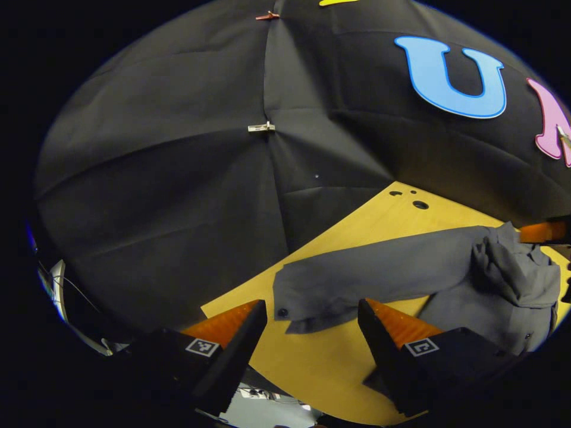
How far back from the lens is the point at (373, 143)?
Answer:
Roughly 57.8 centimeters
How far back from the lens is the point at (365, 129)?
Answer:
Roughly 55.9 centimeters
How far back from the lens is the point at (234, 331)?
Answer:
Roughly 9.6 centimeters
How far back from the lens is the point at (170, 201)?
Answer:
Roughly 50.2 centimeters
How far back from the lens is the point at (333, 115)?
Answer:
Roughly 59.3 centimeters
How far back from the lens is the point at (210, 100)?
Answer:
Roughly 46.1 centimeters
